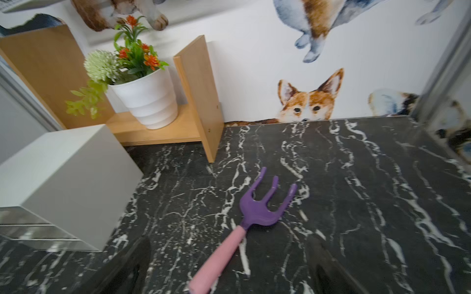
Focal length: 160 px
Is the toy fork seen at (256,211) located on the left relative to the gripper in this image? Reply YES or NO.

NO

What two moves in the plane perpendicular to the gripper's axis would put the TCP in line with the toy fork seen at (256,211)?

1.8 in right; 5.0 in down

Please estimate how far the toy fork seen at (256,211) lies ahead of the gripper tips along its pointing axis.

Around 5.7 in

